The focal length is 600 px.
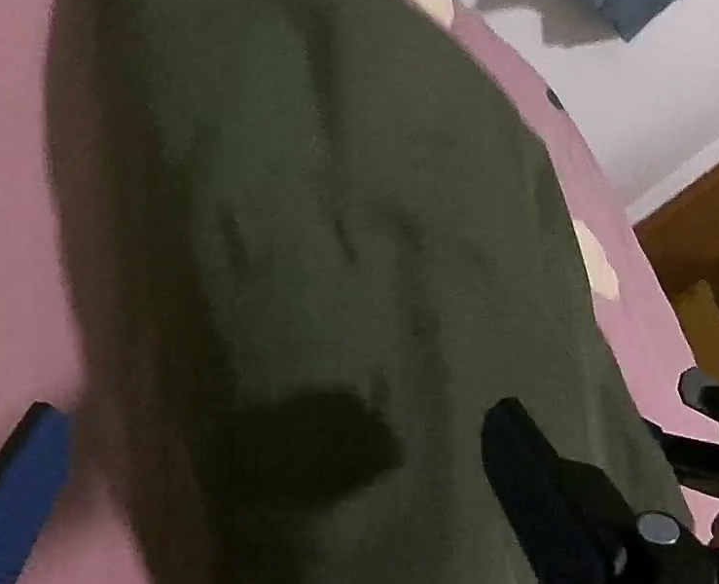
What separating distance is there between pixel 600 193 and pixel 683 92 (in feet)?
3.72

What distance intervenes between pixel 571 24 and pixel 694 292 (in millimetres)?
942

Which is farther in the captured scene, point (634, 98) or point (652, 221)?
point (652, 221)

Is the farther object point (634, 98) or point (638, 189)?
point (638, 189)

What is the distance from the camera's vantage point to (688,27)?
4.092 ft

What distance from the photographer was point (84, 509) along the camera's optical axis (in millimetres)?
139

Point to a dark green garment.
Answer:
[310,221]

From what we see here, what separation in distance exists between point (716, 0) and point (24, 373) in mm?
1610

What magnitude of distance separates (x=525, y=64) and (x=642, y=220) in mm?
1677

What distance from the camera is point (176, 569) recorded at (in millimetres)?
148

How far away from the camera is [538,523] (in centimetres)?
9.6

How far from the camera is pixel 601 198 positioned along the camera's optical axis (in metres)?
0.73

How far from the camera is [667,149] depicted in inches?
73.93

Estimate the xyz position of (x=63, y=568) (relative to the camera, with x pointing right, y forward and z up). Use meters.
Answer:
(-0.072, 0.127, -0.072)

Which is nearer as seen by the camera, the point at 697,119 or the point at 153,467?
the point at 153,467

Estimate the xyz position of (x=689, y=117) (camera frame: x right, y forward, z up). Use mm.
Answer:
(1111, 1713, 547)

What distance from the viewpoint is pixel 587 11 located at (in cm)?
108.3

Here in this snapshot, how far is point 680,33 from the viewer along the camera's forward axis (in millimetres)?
1257
